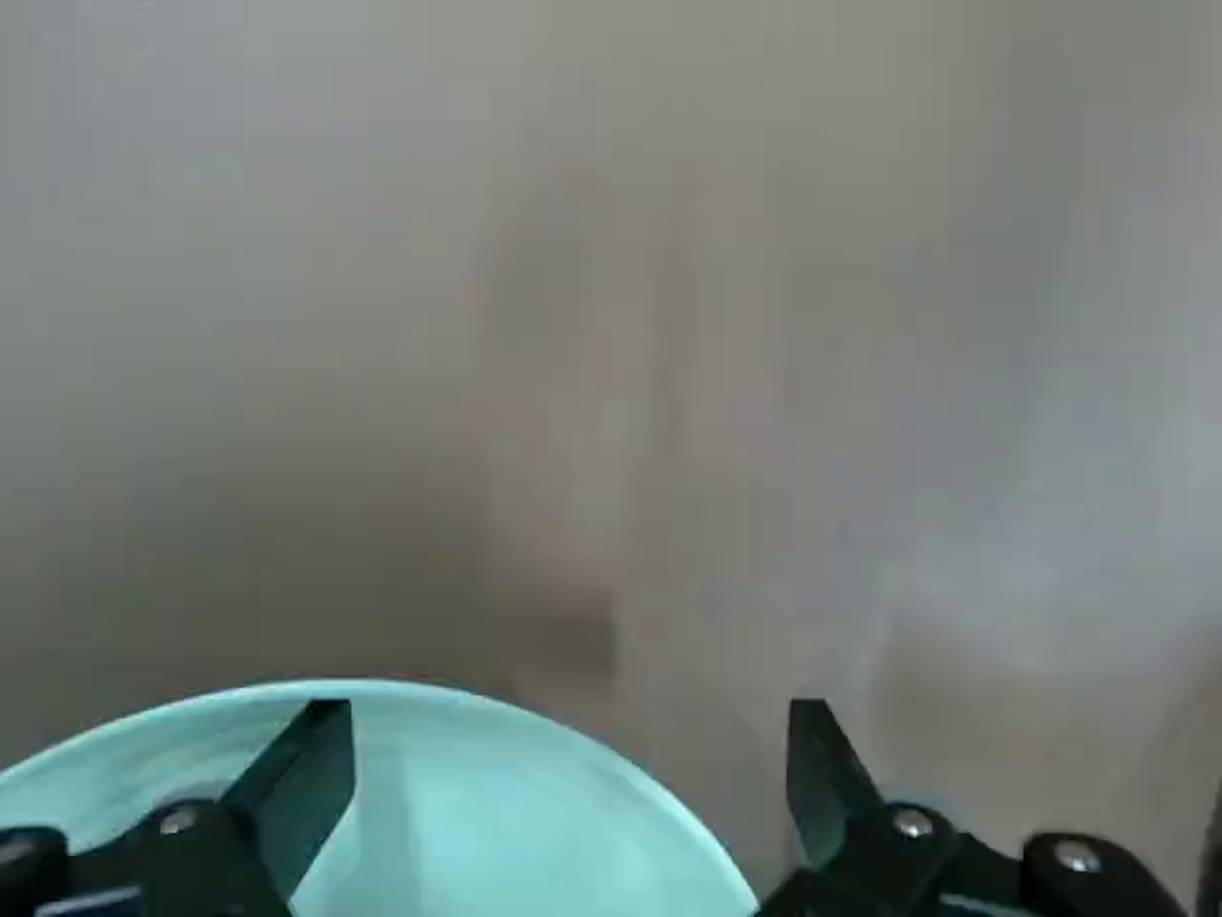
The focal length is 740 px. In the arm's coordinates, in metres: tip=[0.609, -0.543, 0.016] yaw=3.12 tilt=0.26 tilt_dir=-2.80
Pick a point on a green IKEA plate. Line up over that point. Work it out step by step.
Green IKEA plate: at (489, 810)
Going straight down, the gripper lands at: (575, 709)
Gap right in the picture ≈ -0.018 m
Gap up in the picture ≈ -0.019 m
Picture right, in the arm's axes = (cos(yaw), sin(yaw)) = (cos(3.12), sin(3.12)) = (-1.000, 0.022)
Picture up, in the arm's axes = (-sin(yaw), cos(yaw)) = (-0.022, -1.000)
Move = gap right × picture right + gap up × picture up = -0.018 × (-1.000, 0.022) + (-0.019) × (-0.022, -1.000) = (0.018, 0.019) m
Target = tip + move = (0.609, -0.543) + (0.018, 0.019) = (0.627, -0.524) m
Length of the move = √(0.018² + 0.019²) = 0.026 m
Lined up to begin with (within 0.02 m)? 0.026 ≥ 0.02, so no
